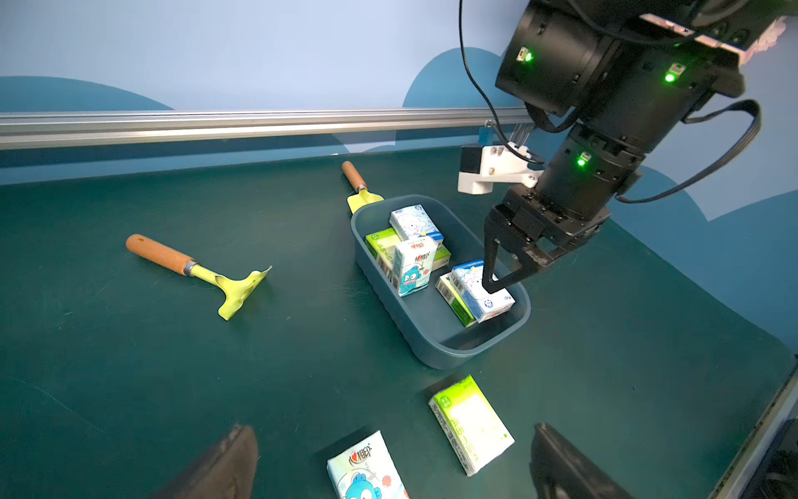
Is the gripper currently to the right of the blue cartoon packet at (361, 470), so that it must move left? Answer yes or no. Yes
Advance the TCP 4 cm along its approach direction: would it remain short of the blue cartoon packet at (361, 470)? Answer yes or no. Yes
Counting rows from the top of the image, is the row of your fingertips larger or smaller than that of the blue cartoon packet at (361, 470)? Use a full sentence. The row number is smaller for the fingertips.
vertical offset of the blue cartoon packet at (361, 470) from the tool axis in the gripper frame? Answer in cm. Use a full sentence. The up/down offset of the blue cartoon packet at (361, 470) from the tool axis, in the gripper frame, is 15.8 cm down.
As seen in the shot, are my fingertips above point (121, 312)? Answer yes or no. No.
